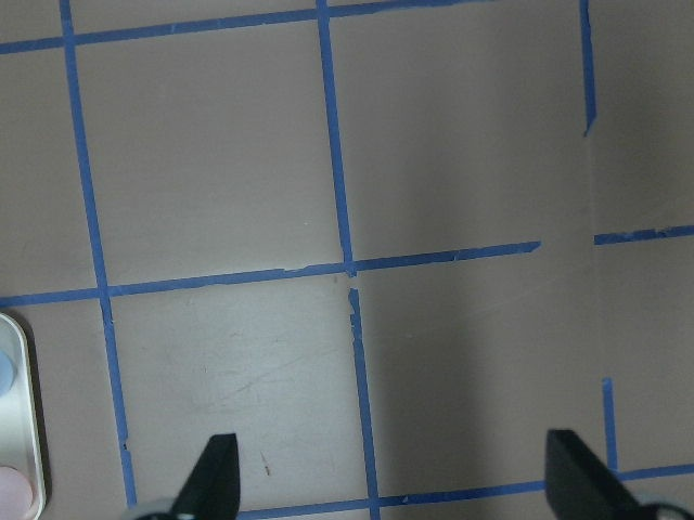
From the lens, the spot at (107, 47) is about 0.469 meters away.
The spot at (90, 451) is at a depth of 0.498 meters.
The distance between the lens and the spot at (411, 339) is 0.492 meters.
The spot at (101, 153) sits 0.477 meters from the camera.
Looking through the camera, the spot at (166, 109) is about 0.474 meters away.
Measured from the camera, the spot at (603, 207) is 0.484 meters away.
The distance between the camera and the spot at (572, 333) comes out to 0.493 meters.
